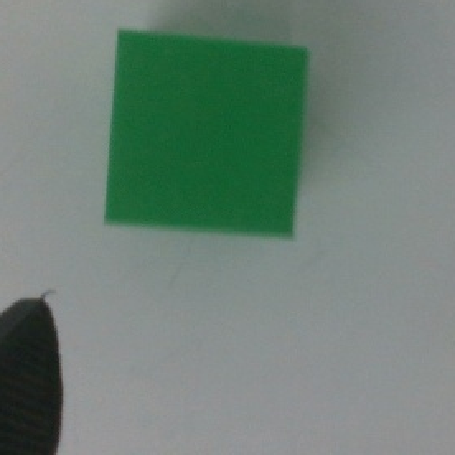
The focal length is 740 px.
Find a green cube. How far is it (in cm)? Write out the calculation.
Position in the image: (205, 132)
Opposite edges: (111, 126), (302, 141)
Span in pixels = √((302 - 111)² + (141 - 126)²) = 192 px
Physical span ≈ 4.9 cm
Distance = focal length × physical span / span in pixels = 740 × 4.9 / 192 = 18.9 cm
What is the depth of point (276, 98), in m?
0.19
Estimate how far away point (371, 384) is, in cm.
24.9
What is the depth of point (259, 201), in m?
0.19
